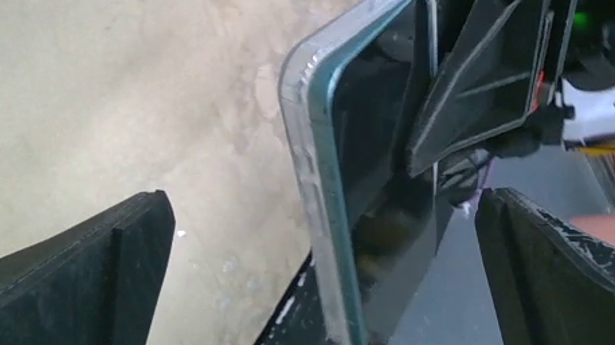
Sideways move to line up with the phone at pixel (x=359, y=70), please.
0.8 cm to the right
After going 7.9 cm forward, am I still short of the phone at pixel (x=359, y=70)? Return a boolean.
False
